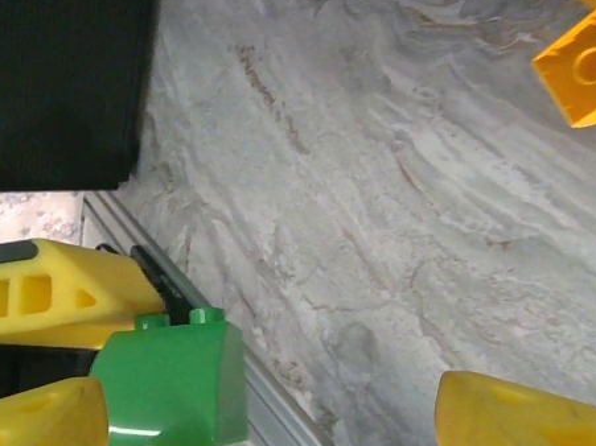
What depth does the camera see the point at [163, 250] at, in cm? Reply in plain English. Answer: Measured from the camera, the point at [163, 250] is 53.3 cm away.
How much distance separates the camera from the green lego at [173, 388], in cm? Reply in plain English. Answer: The depth of the green lego at [173, 388] is 11.2 cm.
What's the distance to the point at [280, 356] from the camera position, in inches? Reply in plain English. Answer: The point at [280, 356] sits 14.9 in from the camera.
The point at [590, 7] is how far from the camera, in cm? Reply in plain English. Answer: Measured from the camera, the point at [590, 7] is 18.7 cm away.
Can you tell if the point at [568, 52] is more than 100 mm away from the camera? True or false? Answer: True
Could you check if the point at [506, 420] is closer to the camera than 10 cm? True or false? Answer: True
